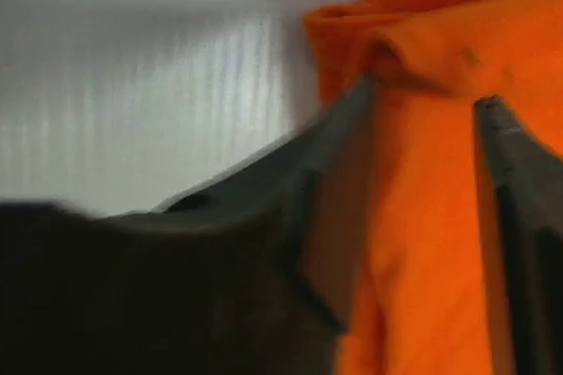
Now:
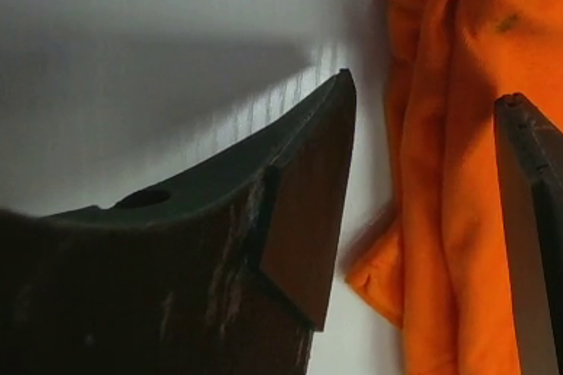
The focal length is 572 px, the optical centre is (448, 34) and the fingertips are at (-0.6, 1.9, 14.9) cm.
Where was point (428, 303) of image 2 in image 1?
[358, 325]
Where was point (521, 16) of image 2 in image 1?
[430, 86]
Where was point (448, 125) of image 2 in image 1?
[367, 168]
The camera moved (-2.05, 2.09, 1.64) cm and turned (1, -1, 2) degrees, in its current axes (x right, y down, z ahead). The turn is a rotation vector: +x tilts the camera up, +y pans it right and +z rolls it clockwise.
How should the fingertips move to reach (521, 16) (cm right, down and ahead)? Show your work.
In image 1: (430, 86)
Lens distortion: small
With the camera's turn undone = (430, 86) rotated by (-1, 1, -2) degrees = (442, 96)
Shift in y = 96 - 16 = 80 px
Pixels from centre = 96 - 34 = 62 px
Depth = (focal length · move down - pixels from centre · move ahead) / shift = (572 · 2.09 - 62 · 1.64) / 80 = (1195.48 - 101.68) / 80 = 1093.8 / 80 = 13.7 cm
Right of the camera = (x - centre x) · depth / focal length = (521 - 448) · 13.7 / 572 = 1.7 cm
Down from the camera = (y - centre y) · depth / focal length = (16 - 34) · 13.7 / 572 = -0.4 cm
From the fingertips = (right, down, depth) - fingertips = (1.7, -0.4, 13.7) - (-0.6, 1.9, 14.9) = (2.3, -2.3, -1.2) cm
Is that point where the fingertips would close? no
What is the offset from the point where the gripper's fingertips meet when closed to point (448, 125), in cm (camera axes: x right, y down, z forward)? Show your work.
In image 1: (367, 168)
Lens distortion: small
With the camera's turn undone = (367, 168) rotated by (-1, 1, -2) degrees = (382, 181)
Shift in x = 382 - 448 = -66 px
Pixels from centre = 382 - 448 = -66 px
Depth = (focal length · move right - pixels from centre · move ahead) / shift = (572 · (-2.05) - (-66) · 1.64) / (-66) = (-1172.6 - (-108.24)) / (-66) = -1064.36 / (-66) = 16.1 cm
Right of the camera = (x - centre x) · depth / focal length = (448 - 448) · 16.1 / 572 = 0.0 cm
Down from the camera = (y - centre y) · depth / focal length = (125 - 34) · 16.1 / 572 = 2.6 cm
From the fingertips = (right, down, depth) - fingertips = (0.0, 2.6, 16.1) - (-0.6, 1.9, 14.9) = (0.6, 0.7, 1.2) cm
Is that point where the fingertips would close? maybe
